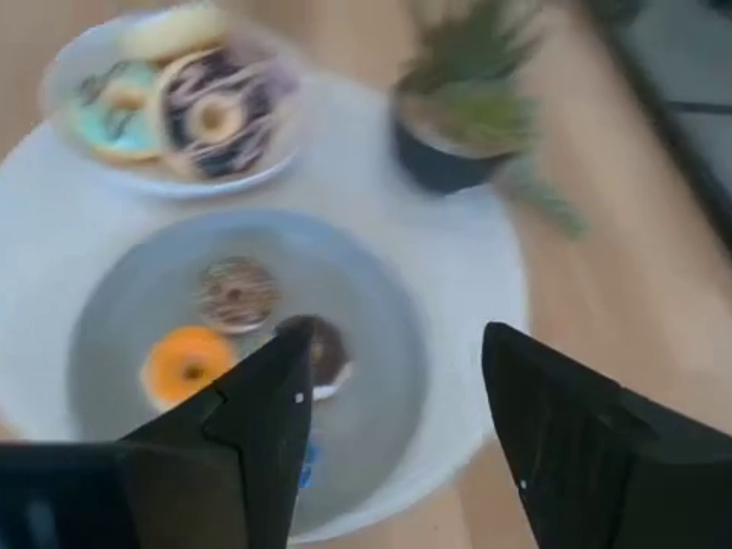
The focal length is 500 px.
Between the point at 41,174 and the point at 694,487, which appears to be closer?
the point at 694,487

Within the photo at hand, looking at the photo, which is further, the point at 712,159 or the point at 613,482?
the point at 712,159

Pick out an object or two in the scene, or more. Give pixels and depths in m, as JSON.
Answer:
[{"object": "orange donut", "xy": [188, 363], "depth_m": 0.253}, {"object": "green-iced donut", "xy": [112, 113], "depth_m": 0.322}]

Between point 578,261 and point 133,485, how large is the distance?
0.401m

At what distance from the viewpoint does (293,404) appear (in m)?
0.094

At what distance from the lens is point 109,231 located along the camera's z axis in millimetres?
305

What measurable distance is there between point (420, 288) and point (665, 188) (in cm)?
29.1

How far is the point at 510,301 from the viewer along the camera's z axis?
35.6 cm

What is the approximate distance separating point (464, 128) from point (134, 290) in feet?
0.766

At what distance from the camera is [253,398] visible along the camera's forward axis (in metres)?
0.075

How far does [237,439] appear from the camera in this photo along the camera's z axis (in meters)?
0.068

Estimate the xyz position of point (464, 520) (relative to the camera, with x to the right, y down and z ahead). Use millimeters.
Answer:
(54, 136, 273)

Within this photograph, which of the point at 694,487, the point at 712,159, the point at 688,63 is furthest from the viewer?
the point at 688,63

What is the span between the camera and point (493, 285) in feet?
1.180

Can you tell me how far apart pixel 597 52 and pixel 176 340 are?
1.871ft

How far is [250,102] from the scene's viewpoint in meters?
0.327

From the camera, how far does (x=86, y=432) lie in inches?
9.43

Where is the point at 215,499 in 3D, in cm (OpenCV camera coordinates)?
(-1.9, 2.8, 6.0)
